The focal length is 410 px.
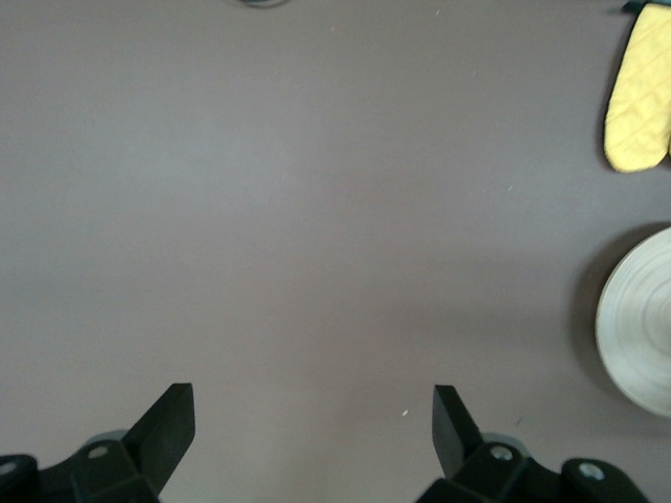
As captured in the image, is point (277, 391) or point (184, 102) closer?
point (184, 102)

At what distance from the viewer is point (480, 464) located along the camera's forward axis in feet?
0.331

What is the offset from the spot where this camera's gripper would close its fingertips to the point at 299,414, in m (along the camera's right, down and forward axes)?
(-0.055, 0.199, 0.505)

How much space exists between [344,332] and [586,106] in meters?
0.503

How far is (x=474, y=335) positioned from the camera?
64.7cm

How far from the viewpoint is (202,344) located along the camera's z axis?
65.9 cm

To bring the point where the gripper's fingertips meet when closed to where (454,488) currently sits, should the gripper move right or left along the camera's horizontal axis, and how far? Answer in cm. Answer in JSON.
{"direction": "right", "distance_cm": 3.5}

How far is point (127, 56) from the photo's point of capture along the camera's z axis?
0.609 m

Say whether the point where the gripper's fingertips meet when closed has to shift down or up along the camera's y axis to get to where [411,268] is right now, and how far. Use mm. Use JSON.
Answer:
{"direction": "up", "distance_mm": 42}

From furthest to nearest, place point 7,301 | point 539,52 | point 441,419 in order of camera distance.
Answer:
point 7,301 > point 539,52 > point 441,419

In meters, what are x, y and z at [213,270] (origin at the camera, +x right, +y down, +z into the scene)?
(-0.199, 0.023, 0.644)

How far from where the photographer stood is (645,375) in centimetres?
63.2

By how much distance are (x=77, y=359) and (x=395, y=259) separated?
0.549 m

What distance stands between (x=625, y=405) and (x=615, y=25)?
586 millimetres

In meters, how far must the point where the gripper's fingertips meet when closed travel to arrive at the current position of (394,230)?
0.486

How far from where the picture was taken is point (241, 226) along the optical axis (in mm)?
634

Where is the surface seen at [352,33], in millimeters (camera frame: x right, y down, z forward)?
(21, -330, 597)

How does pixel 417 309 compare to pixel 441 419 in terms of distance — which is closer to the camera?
pixel 441 419

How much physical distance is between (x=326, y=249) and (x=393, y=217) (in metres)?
0.115

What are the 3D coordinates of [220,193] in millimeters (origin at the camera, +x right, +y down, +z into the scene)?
(-183, -97, 629)

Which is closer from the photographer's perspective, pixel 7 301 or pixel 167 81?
pixel 167 81

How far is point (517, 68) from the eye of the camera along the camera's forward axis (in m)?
0.598

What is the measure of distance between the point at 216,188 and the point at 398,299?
13.12 inches

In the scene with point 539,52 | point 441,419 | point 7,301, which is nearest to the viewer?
point 441,419

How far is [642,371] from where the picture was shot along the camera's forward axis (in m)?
0.630

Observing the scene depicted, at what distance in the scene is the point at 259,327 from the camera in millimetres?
653

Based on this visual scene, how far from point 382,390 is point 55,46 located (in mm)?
734
